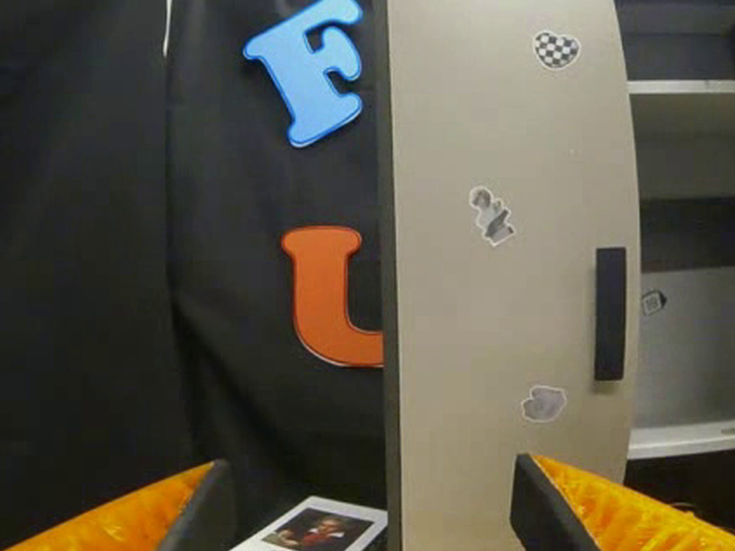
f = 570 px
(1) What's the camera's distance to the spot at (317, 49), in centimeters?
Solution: 102.4 cm.
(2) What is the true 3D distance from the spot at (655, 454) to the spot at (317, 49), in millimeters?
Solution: 989 mm.
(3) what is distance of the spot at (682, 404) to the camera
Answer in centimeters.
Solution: 75.1 cm.
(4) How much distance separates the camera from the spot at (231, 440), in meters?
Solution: 1.128 m.
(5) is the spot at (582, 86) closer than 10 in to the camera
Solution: No.
